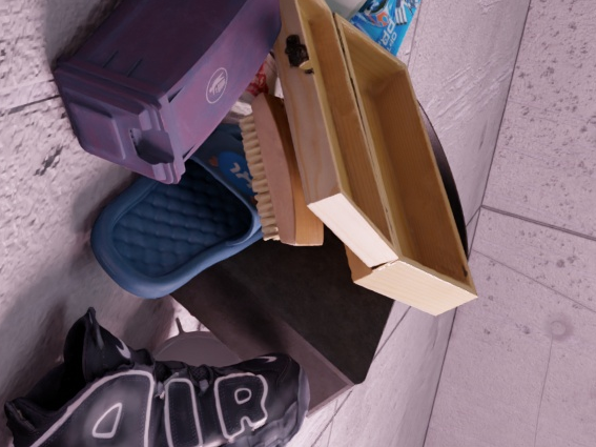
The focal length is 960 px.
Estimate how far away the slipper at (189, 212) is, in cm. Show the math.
Opposite edges: (103, 270), (250, 174)
Actual size parallel to the image plane ≈ 13.5 cm
Size in pixels = √((250 − 103)² + (270 − 174)²) = 176 px
Distance = focal length × actual size ÷ size in pixels = 960 × 13.5 ÷ 176 = 73.6 cm
